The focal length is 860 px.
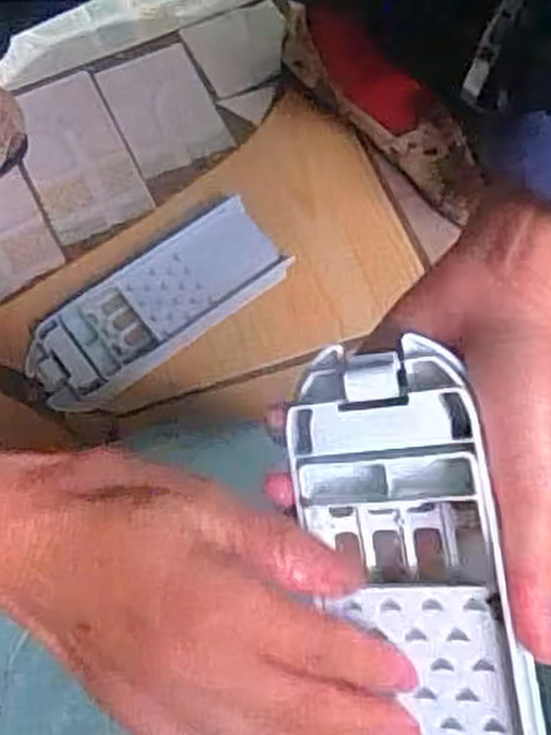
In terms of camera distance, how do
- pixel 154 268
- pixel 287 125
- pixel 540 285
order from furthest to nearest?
1. pixel 287 125
2. pixel 154 268
3. pixel 540 285

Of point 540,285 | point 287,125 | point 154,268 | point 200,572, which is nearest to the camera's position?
point 200,572

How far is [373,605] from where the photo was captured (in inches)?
12.30

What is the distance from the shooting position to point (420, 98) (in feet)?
1.900

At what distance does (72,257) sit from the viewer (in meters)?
0.608

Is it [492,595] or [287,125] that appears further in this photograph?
[287,125]

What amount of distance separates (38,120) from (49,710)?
0.414 meters

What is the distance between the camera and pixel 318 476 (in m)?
0.317

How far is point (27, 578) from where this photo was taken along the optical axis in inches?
10.71

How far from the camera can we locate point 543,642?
291 millimetres

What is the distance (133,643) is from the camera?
10.52 inches

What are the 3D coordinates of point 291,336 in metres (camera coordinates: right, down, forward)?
(0.010, -0.024, 0.610)

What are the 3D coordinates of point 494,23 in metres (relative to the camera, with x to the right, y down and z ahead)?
(0.086, -0.138, 0.349)

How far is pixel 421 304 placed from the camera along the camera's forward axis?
321 millimetres

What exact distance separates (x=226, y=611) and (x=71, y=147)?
46.3cm

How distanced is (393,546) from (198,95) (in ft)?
1.455

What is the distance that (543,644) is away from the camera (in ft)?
0.956

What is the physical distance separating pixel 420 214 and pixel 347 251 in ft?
0.206

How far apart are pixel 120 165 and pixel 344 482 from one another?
402mm

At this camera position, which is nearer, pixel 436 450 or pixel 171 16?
pixel 436 450

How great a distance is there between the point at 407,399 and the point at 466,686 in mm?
97

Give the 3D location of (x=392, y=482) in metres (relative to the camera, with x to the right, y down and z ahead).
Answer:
(0.039, 0.038, 0.306)

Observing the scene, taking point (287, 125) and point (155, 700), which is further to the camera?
point (287, 125)
